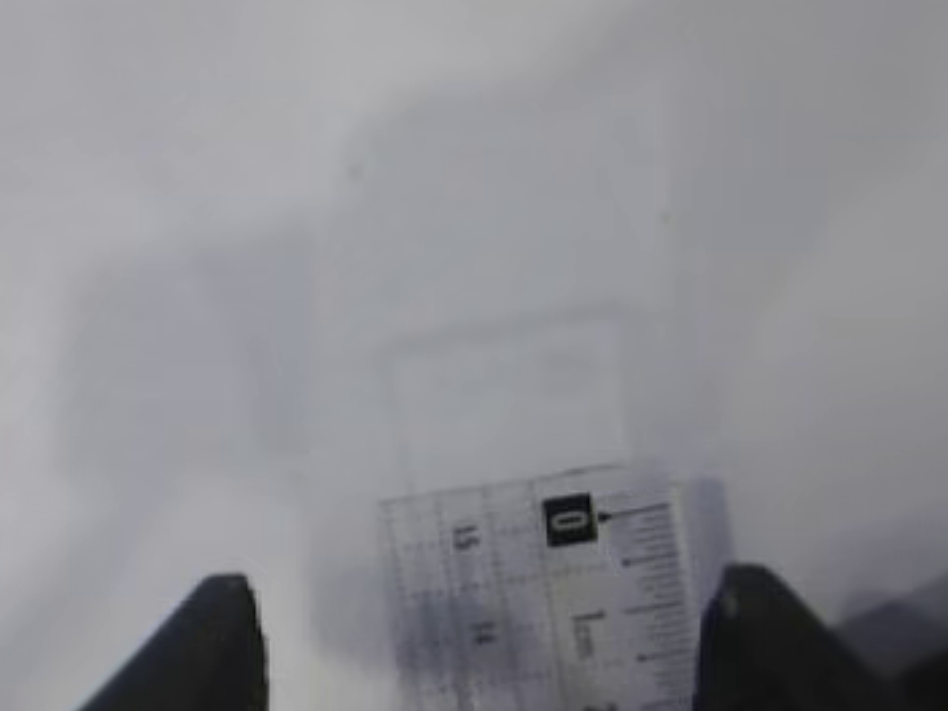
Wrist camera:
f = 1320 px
Q: How far does the hand need to go straight ahead to be even with the ruler?
A: Around 0.8 in
Q: In the left-right direction, how far is the ruler from the fingers?
A: Right by 0.3 in
